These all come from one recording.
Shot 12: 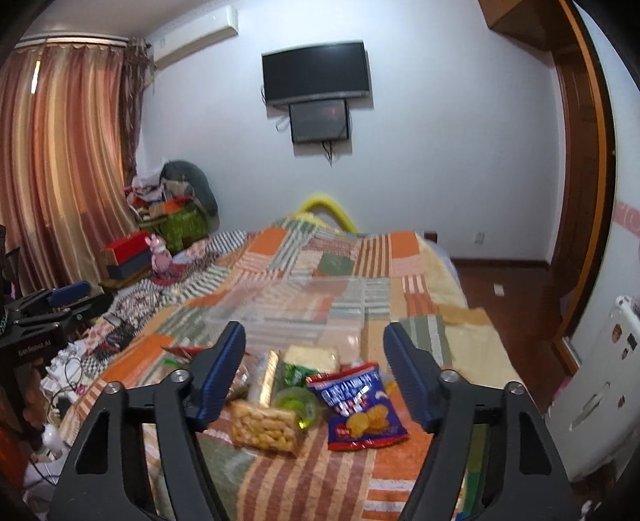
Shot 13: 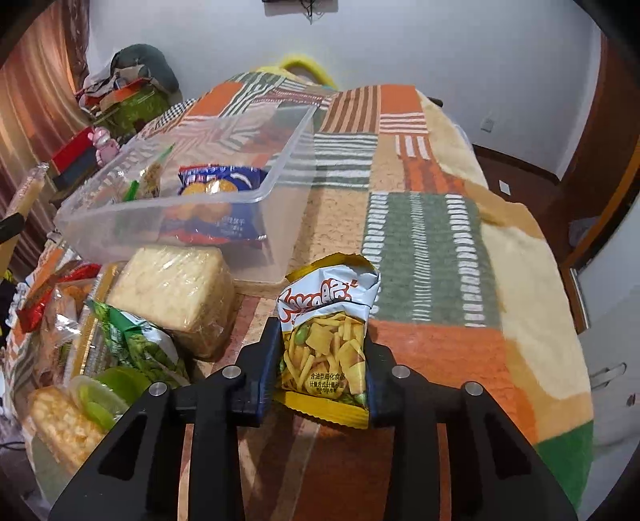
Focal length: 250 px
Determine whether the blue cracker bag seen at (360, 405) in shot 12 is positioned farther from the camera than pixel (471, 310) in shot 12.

No

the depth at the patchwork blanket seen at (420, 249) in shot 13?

Close to 0.17 metres.

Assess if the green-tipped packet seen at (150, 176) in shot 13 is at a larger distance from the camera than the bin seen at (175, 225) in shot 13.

Yes

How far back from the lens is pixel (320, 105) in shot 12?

1.39 metres or so.

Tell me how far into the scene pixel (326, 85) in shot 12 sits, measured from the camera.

Roughly 1.32 metres.

